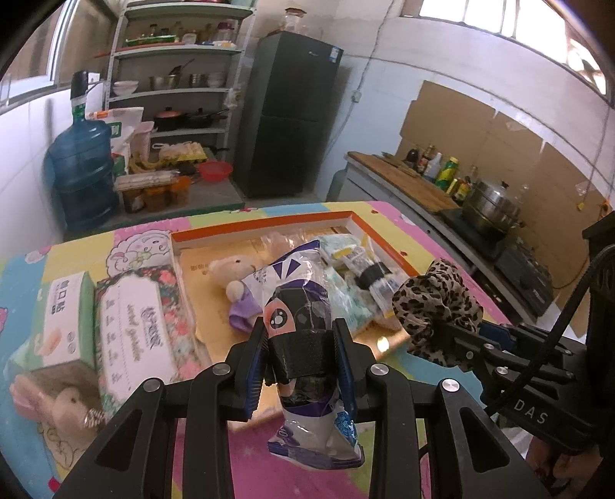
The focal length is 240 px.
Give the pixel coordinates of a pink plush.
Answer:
[50,399]

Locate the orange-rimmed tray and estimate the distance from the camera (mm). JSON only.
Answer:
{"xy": [265, 227], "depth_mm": 329}

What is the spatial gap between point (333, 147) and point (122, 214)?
71.51 inches

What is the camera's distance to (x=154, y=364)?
12.4cm

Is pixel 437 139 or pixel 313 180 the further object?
pixel 313 180

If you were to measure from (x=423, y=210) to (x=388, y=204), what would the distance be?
0.409 metres

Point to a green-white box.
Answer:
(67, 323)

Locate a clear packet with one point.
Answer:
(304, 326)

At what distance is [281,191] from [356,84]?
1.211 meters

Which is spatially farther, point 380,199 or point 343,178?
point 343,178

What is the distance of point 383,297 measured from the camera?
254 millimetres

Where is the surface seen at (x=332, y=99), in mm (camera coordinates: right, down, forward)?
(268, -1512, 1817)

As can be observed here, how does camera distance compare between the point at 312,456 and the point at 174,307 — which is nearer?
the point at 312,456

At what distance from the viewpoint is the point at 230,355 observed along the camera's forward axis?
8.8cm

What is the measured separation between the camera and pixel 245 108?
170.6 cm

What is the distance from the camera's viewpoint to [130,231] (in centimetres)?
28.3

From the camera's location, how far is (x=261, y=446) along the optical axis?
14.8 centimetres

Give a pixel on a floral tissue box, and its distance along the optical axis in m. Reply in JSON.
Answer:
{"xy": [142, 319], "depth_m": 0.144}

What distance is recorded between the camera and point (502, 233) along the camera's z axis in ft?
2.450

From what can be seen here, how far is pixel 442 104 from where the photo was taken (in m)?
1.056

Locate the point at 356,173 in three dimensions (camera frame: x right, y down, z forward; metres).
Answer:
(0.284, -0.473, 1.178)

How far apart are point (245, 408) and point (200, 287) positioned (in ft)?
0.679
